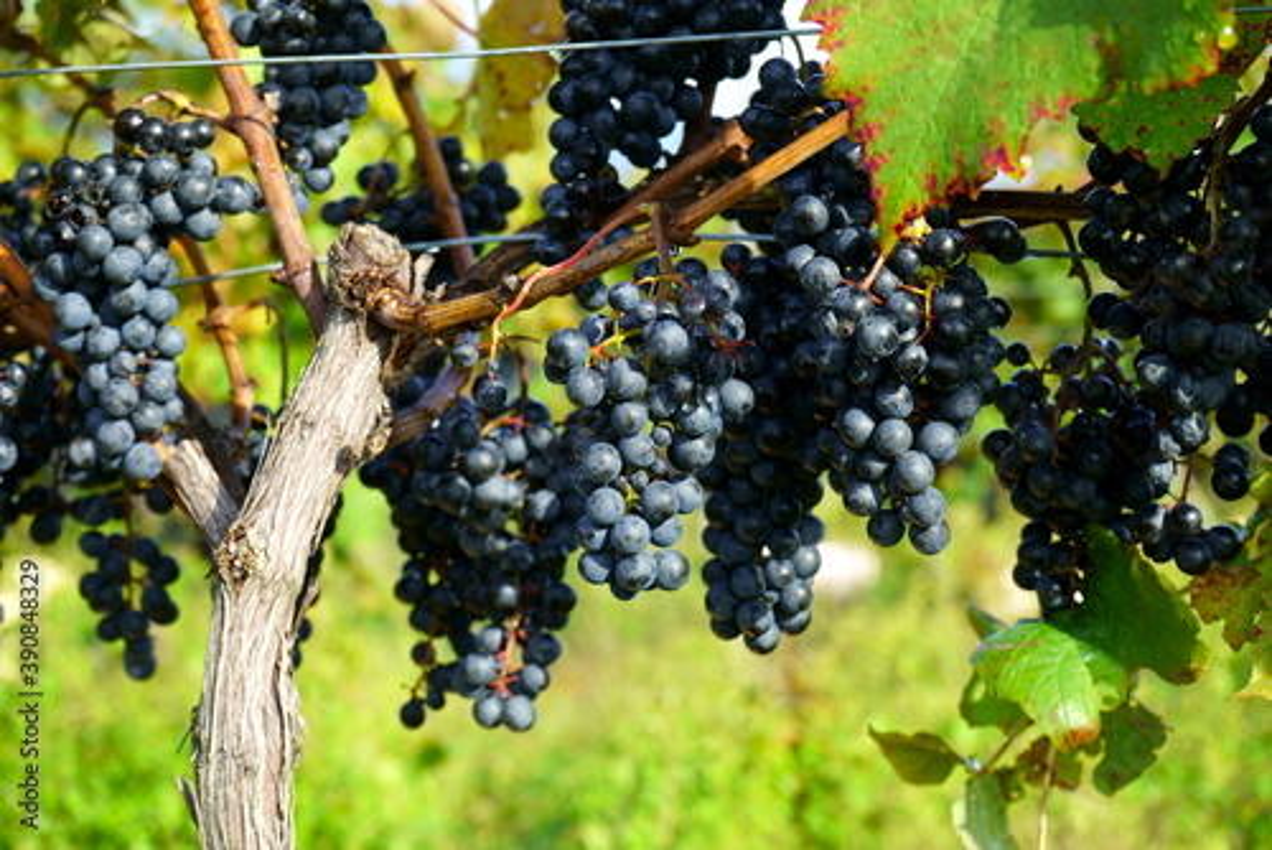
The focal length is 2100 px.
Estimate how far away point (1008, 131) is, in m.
0.731
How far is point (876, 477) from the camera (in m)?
0.781
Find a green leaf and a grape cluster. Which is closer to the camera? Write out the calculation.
Green leaf: at (1095, 647), depth ≈ 80.5 cm
Grape cluster: at (482, 556), depth ≈ 92.1 cm
Compare the depths: 80.5 < 92.1
Answer: green leaf
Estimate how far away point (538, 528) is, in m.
0.920
